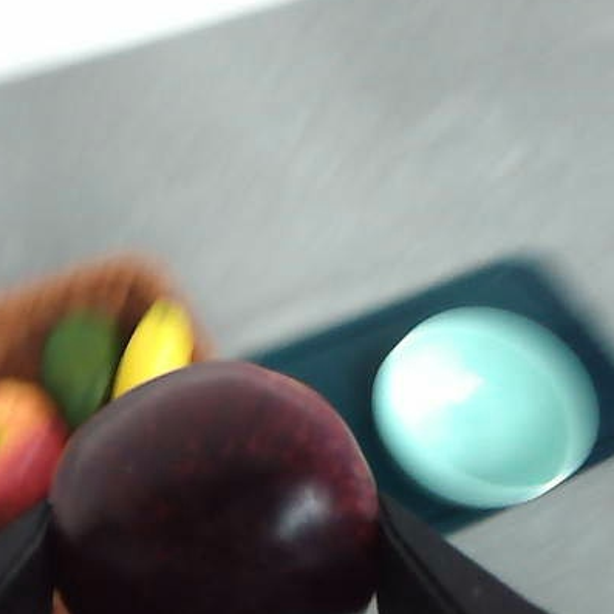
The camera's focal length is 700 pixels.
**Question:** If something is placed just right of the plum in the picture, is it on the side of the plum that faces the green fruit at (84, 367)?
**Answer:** no

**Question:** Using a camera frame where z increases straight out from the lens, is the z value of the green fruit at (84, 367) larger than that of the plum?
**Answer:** yes

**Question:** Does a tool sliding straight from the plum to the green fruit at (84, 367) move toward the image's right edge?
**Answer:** no

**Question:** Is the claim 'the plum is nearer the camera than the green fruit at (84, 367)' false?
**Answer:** no

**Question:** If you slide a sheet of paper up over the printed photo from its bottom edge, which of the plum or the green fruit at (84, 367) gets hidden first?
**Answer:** the plum

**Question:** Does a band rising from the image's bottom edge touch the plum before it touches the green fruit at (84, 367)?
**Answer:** yes

